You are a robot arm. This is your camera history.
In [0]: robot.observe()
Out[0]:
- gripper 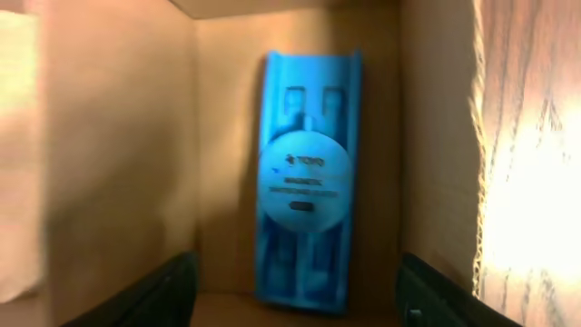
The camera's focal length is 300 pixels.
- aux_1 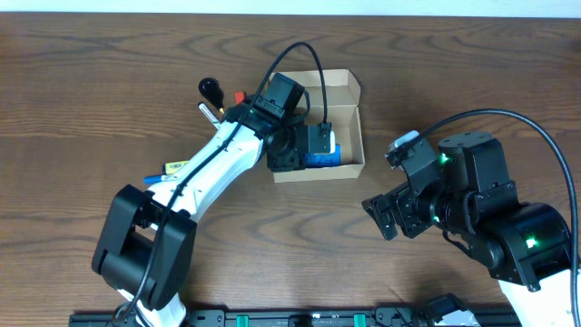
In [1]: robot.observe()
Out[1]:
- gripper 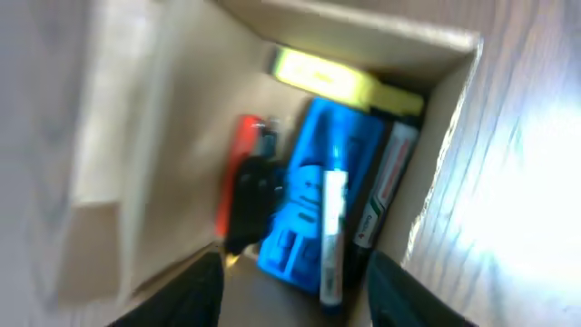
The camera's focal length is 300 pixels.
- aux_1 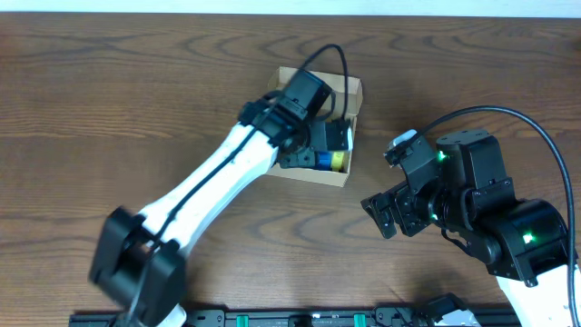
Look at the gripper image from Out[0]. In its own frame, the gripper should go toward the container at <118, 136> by 79 mm left and 24 mm up.
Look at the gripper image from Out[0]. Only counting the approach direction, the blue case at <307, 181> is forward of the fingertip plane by 64 mm.
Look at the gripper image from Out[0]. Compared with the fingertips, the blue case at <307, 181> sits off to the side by 8 mm right.
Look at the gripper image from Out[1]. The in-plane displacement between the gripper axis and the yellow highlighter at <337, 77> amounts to 33 mm right and 35 mm up.
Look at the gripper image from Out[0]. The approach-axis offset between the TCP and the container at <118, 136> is 55 mm.
